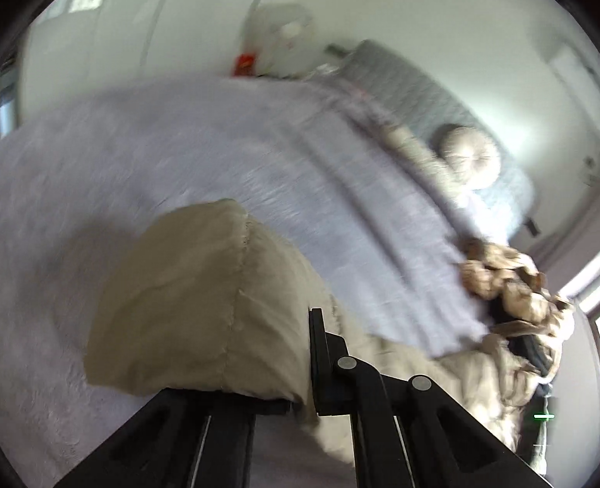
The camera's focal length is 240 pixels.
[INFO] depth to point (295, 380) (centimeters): 6.8
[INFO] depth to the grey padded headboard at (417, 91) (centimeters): 122.8
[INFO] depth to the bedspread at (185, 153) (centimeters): 30.9
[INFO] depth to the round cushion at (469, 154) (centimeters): 108.7
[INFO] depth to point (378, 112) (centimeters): 111.5
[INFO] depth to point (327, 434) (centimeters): 8.5
